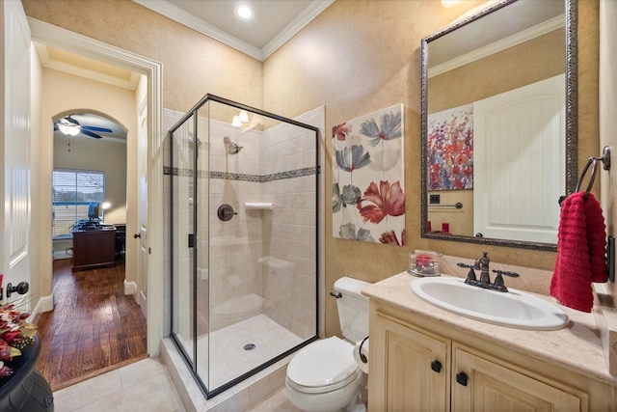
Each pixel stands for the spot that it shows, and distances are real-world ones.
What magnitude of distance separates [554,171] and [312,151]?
4.89 feet

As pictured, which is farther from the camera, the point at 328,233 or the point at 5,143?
the point at 328,233

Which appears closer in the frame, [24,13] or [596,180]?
[596,180]

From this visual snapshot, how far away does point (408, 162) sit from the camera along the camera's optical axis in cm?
151

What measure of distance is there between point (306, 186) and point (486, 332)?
1.60 m

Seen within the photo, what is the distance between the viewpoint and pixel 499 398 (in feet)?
2.44

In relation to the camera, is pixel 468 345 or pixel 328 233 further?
pixel 328 233

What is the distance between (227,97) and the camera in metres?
2.41

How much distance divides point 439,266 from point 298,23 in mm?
2315

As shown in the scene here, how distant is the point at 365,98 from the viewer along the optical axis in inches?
68.5

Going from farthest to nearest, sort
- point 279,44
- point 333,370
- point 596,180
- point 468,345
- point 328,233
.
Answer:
1. point 279,44
2. point 328,233
3. point 333,370
4. point 596,180
5. point 468,345

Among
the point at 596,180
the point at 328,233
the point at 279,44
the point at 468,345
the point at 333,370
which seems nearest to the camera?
the point at 468,345

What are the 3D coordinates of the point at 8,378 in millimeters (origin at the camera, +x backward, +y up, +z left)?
(-628, -441, 767)

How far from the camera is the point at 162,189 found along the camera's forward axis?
2062mm

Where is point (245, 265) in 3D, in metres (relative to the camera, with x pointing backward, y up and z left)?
(-2.40, -0.58, 0.62)

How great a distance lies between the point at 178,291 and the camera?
79.7 inches

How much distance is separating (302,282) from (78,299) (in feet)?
10.2

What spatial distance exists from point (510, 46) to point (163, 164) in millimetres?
2402

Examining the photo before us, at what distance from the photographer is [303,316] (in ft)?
7.16

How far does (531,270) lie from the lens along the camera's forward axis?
42.6 inches

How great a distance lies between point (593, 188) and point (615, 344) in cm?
73

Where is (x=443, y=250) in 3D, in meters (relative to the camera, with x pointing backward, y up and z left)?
(-1.36, -0.25, -0.75)

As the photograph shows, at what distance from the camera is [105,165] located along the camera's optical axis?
615 centimetres
